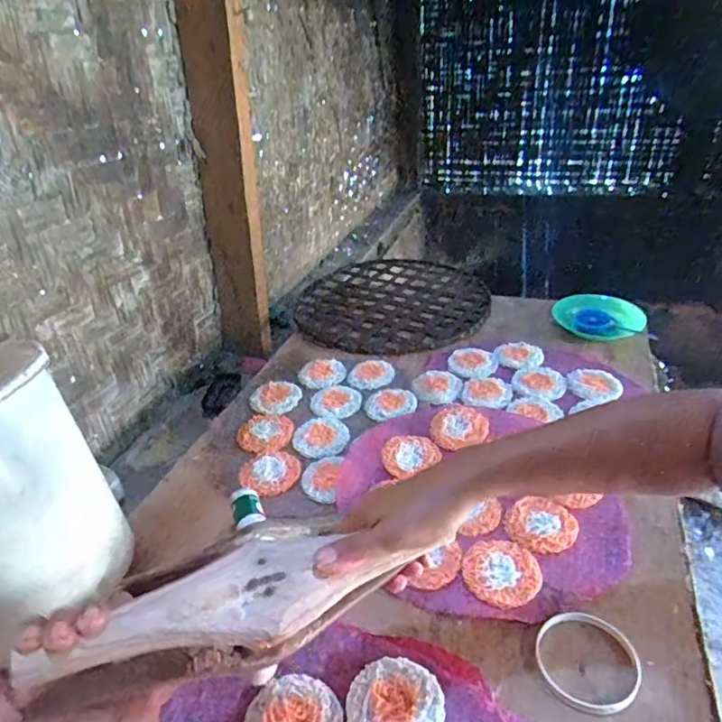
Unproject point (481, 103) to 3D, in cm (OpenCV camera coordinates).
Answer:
(46.0, -98.3, 205.9)

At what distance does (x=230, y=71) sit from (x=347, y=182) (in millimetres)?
826

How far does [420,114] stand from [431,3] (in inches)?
14.79

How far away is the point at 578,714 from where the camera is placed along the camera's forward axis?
0.463 meters

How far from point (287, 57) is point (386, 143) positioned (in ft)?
2.660

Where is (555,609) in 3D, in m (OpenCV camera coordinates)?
(0.196, 0.251, 0.545)

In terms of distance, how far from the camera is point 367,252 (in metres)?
1.791

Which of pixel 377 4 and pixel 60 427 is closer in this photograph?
pixel 60 427

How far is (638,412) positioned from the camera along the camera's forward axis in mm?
417

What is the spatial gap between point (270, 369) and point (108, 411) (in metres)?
0.272

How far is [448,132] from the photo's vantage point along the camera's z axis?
215.7cm

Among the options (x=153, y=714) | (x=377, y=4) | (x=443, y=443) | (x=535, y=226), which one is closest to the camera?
(x=153, y=714)

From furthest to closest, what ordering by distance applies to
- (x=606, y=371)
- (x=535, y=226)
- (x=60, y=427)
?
1. (x=535, y=226)
2. (x=606, y=371)
3. (x=60, y=427)

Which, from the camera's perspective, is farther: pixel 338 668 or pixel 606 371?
pixel 606 371

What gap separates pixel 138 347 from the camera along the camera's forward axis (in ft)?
3.065

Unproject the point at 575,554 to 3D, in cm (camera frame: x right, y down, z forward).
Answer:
(23.8, 21.5, 60.0)

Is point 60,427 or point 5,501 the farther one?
point 60,427

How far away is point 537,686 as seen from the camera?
483mm

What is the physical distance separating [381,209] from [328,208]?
45.6 centimetres

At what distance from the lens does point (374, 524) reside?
15.48 inches

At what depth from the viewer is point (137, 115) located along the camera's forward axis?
832 mm

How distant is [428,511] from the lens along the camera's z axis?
0.392m

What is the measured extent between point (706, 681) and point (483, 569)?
0.213 m
